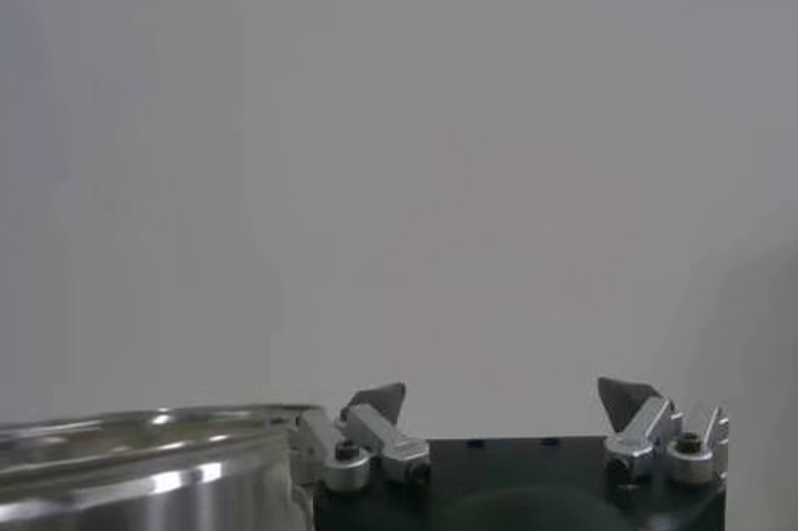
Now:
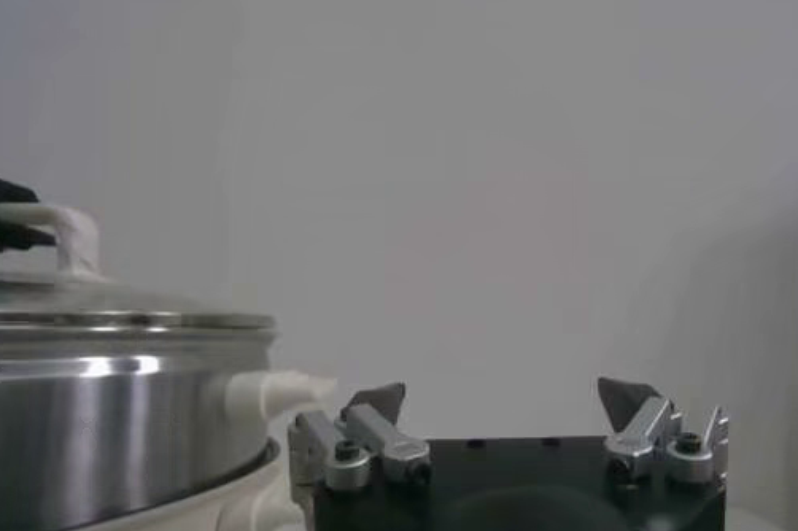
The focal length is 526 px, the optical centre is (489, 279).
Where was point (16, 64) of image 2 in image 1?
[53, 136]
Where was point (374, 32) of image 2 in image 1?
[389, 81]
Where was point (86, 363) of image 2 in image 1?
[158, 473]
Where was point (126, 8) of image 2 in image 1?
[152, 75]
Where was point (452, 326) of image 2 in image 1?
[480, 366]
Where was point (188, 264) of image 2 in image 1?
[220, 318]
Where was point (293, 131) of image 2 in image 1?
[315, 182]
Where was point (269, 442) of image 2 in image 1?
hidden
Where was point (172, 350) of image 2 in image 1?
[233, 448]
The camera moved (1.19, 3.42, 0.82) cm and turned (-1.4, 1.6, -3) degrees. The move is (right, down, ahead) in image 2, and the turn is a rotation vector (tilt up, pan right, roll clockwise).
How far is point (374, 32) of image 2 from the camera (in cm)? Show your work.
Same point in image 1: (389, 81)
Lens distortion: small
With the camera's turn undone = (389, 81) rotated by (1.4, -1.6, 3) degrees = (384, 60)
Shift in y = 60 - 32 = 28 px
Pixels from centre = 60 - 279 = -219 px
Depth = (focal length * move down - pixels from centre * move ahead) / shift = (526 * 3.42 - (-219) * 0.82) / 28 = (1798.92 - (-179.58)) / 28 = 1978.5 / 28 = 70.7 cm
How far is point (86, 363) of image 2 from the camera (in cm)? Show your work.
Same point in image 1: (158, 473)
Lens distortion: small
With the camera's turn undone = (158, 473) rotated by (1.4, -1.6, 3) degrees = (130, 444)
Shift in y = 444 - 363 = 81 px
Pixels from centre = 444 - 279 = 165 px
Depth = (focal length * move down - pixels from centre * move ahead) / shift = (526 * 3.42 - 165 * 0.82) / 81 = (1798.92 - 135.3) / 81 = 1663.62 / 81 = 20.5 cm
